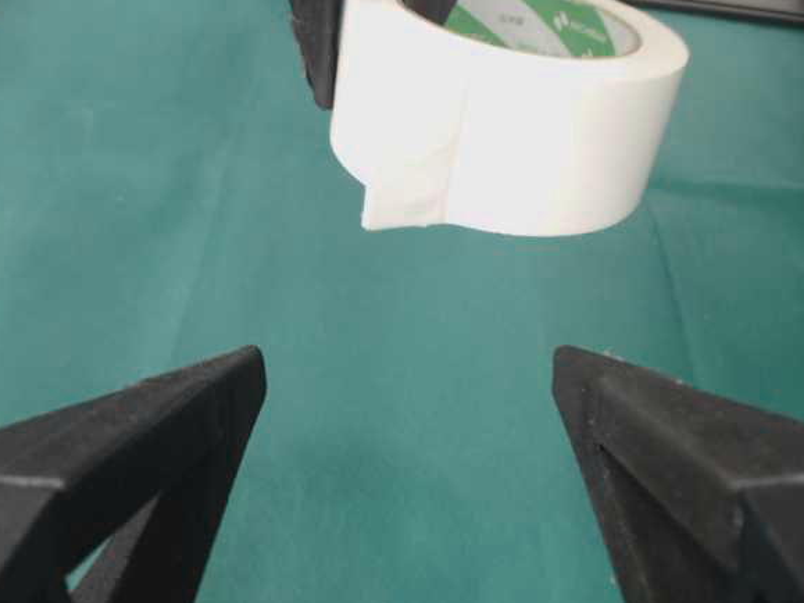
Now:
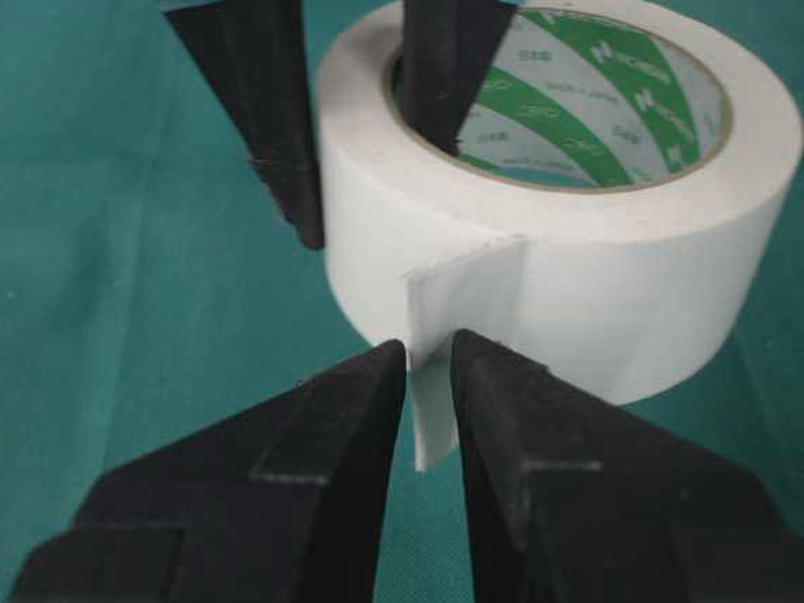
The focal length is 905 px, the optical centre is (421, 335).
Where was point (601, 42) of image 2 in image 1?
[561, 10]
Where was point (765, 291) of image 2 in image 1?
[686, 275]
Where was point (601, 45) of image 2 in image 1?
[561, 12]
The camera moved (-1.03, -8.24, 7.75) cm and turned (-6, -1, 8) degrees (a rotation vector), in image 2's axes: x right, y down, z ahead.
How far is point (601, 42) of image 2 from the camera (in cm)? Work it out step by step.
In image 1: (561, 10)
Lens distortion: small
With the camera's turn undone = (561, 10) rotated by (6, 1, -8) degrees = (528, -121)
Shift in y = -121 − 42 = -163 px
Pixels from centre = -121 − 335 = -456 px
Depth = (focal length × move down − pixels from centre × move ahead) / shift = (905 × (-8.24) − (-456) × 7.75) / (-163) = (-7457.2 − (-3534)) / (-163) = -3923.2 / (-163) = 24.1 cm
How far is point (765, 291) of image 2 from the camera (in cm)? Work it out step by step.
In image 1: (686, 275)
Lens distortion: small
With the camera's turn undone = (686, 275) rotated by (6, 1, -8) degrees = (689, 140)
Shift in y = 140 − 291 = -151 px
Pixels from centre = 140 − 335 = -195 px
Depth = (focal length × move down − pixels from centre × move ahead) / shift = (905 × (-8.24) − (-195) × 7.75) / (-151) = (-7457.2 − (-1511.25)) / (-151) = -5945.95 / (-151) = 39.4 cm
